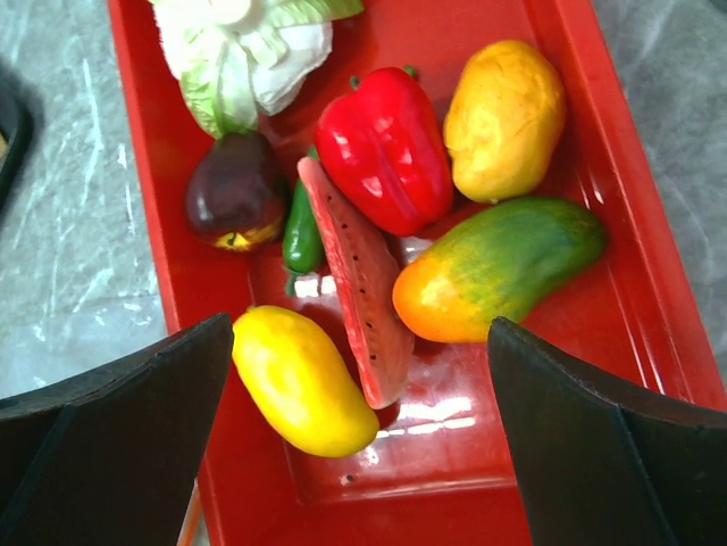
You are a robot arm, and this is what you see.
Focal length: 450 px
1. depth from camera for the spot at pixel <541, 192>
That's 27.6 centimeters.
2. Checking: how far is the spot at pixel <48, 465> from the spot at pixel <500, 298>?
My estimate is 20.4 centimeters.
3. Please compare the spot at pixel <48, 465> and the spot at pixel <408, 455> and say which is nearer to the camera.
Looks like the spot at pixel <48, 465>.
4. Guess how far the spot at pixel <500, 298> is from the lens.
23.4 centimeters, roughly.
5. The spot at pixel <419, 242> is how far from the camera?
It's about 30.5 centimeters away.
